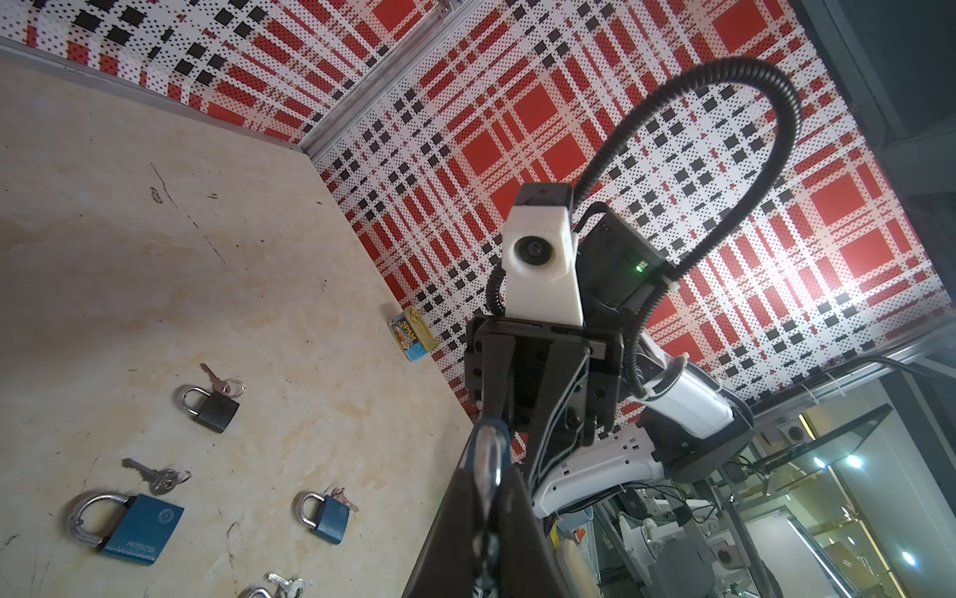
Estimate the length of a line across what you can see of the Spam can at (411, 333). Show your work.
Real span ~ 9.3 cm
Edge pixels: (400, 314), (425, 355)
Apparent span = sqrt((425 - 400)**2 + (355 - 314)**2) = 48 px
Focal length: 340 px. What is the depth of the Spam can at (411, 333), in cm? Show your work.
Distance = focal length * real span / apparent span = 340 * 9.3 / 48 = 65.9 cm
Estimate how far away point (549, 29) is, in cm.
68.7
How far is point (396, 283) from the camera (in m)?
0.848
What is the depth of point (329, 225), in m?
0.699
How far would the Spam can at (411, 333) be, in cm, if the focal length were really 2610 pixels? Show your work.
Distance = focal length * real span / apparent span = 2610 * 9.3 / 48 = 505.7 cm
